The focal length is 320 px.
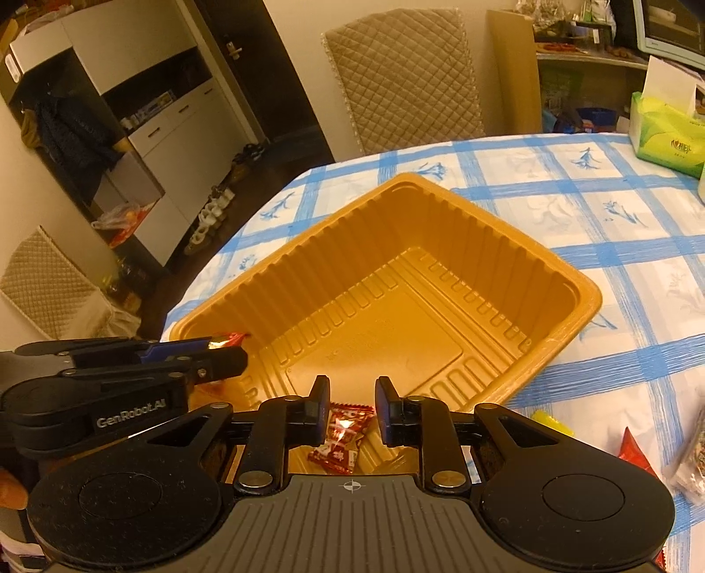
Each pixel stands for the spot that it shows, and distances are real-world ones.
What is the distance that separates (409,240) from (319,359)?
0.142 m

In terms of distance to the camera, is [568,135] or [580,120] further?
[580,120]

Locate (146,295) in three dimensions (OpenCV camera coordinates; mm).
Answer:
(-1334, -59, 1849)

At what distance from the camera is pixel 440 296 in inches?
10.90

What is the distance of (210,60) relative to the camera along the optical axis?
81.28 inches

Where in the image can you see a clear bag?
(694, 463)

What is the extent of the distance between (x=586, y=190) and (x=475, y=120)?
74.6 cm

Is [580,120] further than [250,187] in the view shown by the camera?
No

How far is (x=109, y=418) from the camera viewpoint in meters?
0.094

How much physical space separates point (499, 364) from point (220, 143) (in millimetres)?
2785

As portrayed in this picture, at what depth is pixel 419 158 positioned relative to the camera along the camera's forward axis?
0.427m

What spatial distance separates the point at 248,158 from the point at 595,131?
2.549 m

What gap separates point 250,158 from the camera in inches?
99.57

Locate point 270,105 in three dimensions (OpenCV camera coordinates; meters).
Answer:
(-0.742, -1.823, 2.558)

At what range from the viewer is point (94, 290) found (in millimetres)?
1384

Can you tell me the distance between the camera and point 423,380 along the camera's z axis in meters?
0.235

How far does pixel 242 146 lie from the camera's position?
2630 mm

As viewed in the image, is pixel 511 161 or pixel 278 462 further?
pixel 511 161
